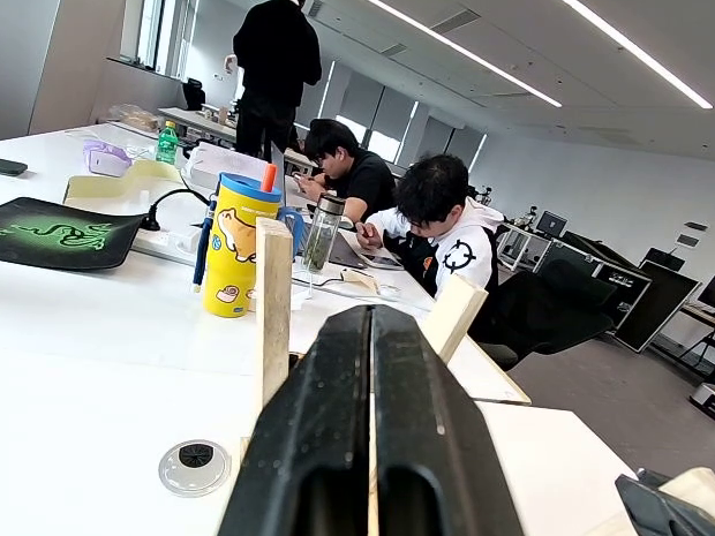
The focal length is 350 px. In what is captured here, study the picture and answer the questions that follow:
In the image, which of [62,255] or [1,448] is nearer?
[1,448]

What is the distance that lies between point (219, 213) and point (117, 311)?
183 millimetres

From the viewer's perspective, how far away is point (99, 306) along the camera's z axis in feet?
1.51

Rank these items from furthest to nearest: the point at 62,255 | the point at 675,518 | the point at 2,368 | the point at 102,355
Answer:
the point at 62,255 > the point at 102,355 > the point at 2,368 > the point at 675,518

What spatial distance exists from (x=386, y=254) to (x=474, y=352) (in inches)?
21.63

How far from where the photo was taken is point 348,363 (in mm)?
67

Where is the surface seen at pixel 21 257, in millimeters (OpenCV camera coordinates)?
(-468, -14, 500)

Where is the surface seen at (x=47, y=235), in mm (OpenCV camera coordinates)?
(-497, -51, 580)

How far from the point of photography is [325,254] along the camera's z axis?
85.0 centimetres

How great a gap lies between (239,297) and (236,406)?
0.20 m

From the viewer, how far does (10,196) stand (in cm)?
66.1

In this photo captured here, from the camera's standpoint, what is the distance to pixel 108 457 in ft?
0.94

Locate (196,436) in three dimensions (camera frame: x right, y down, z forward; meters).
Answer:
(-0.154, 0.162, 0.330)

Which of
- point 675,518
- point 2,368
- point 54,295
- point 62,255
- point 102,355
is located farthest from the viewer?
point 62,255

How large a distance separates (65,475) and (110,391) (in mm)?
95

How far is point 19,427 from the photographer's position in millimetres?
282

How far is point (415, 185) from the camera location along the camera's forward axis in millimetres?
954

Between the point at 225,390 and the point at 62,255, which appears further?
the point at 62,255

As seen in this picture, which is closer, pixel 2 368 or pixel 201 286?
pixel 2 368

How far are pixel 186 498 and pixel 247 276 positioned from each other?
0.31 metres

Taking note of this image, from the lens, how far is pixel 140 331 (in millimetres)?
443

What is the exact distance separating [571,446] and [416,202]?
653mm

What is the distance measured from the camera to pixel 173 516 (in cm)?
25.8
